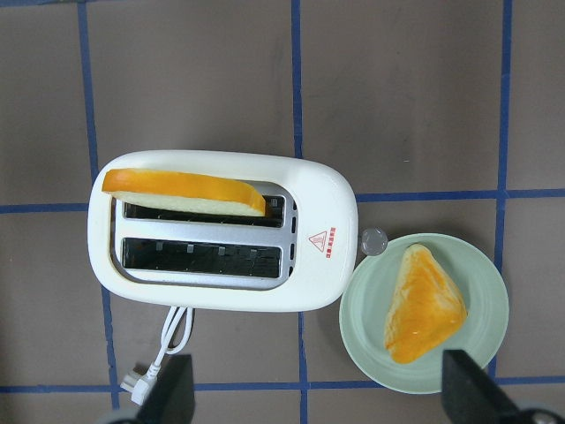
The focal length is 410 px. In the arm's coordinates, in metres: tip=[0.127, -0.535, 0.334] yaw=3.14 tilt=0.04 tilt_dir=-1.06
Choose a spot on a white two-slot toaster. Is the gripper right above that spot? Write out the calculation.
White two-slot toaster: pixel (287, 261)
Where the gripper would land: (303, 266)
Offset right in the image ≈ -0.014 m
Offset up in the image ≈ 0.005 m
Image right, in the arm's axes = (cos(yaw), sin(yaw)) = (cos(3.14), sin(3.14)) = (-1.000, 0.002)
Image up, in the arm's axes = (-sin(yaw), cos(yaw)) = (-0.002, -1.000)
Move = offset right * image right + offset up * image up = -0.014 * (-1.000, 0.002) + 0.005 * (-0.002, -1.000) = (0.014, -0.005) m
New position = tip + move = (0.127, -0.535) + (0.014, -0.005) = (0.141, -0.540) m
Distance to move = sqrt(0.014^2 + (-0.005)^2) = 0.015 m
Lined up (within 0.02 m)? 0.015 < 0.02, so yes
